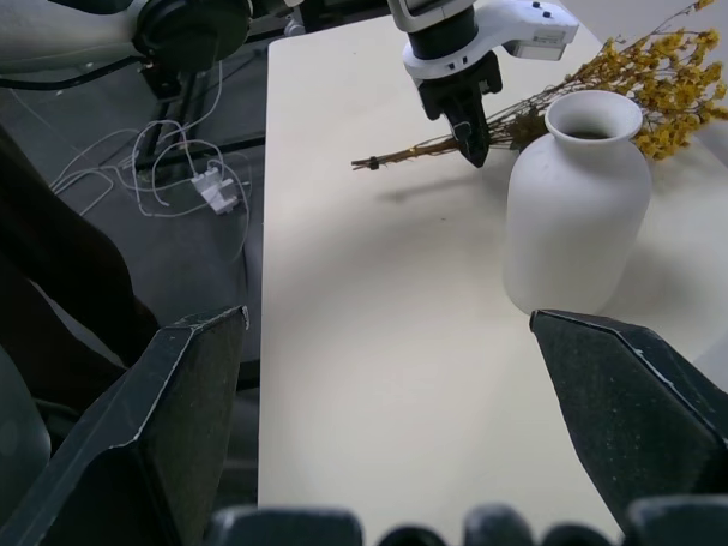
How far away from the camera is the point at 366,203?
443 millimetres

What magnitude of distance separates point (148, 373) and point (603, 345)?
72mm

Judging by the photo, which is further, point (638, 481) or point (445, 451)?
point (445, 451)

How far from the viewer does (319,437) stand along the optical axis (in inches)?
12.14

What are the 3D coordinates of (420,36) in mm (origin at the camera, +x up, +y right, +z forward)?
(165, 39, 331)

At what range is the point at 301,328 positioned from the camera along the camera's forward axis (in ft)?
1.198

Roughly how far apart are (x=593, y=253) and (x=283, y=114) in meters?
0.408

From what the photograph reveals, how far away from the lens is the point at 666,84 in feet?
1.181

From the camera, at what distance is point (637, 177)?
261mm

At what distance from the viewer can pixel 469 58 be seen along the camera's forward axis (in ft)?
1.099

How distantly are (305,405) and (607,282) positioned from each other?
21.3 centimetres

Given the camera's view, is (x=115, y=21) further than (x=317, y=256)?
No

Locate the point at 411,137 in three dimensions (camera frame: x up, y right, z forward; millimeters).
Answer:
(141, 50, 496)

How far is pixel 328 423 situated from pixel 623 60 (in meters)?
0.345

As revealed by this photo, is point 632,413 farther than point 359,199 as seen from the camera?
No

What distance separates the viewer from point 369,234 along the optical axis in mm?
418

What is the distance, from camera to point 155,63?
0.319 m

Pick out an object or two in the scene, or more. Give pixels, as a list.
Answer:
- dark floor [180,270]
